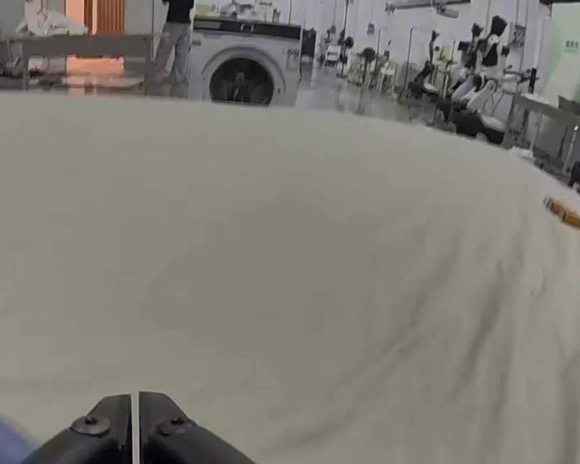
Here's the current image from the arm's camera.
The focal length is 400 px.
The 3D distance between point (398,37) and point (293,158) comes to 8.62 meters.
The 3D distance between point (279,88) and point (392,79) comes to 6.66 meters.
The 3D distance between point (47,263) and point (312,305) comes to 0.21 meters.
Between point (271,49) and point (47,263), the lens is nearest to point (47,263).
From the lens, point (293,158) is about 0.63 meters away.
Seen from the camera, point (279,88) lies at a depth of 2.13 meters.
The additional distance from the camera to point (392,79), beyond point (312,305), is 7.65 meters.
